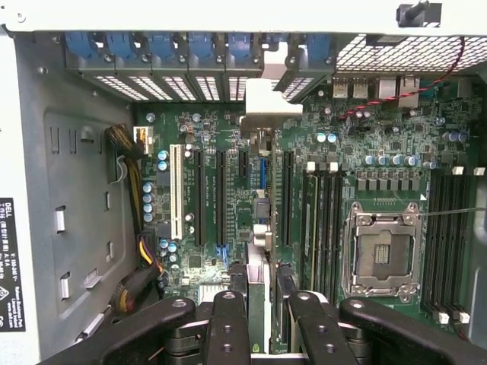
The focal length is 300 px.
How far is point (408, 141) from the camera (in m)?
0.281
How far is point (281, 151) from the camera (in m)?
0.279
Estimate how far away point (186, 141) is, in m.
0.274
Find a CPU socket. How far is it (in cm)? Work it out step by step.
Location: (381, 241)
Opposite edges: (379, 296), (382, 212)
Size in pixels = sqrt((382 - 379)^2 + (296 - 212)^2) = 84 px
Physical size ≈ 8.4 cm
Depth = focal length * physical size / size in pixels = 300 * 8.4 / 84 = 30.0 cm
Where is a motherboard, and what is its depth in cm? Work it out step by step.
Location: (337, 190)
Opposite edges: (144, 205), (471, 205)
Size in pixels = 471 - 144 = 327 px
Physical size ≈ 31.3 cm
Depth = focal length * physical size / size in pixels = 300 * 31.3 / 327 = 28.7 cm
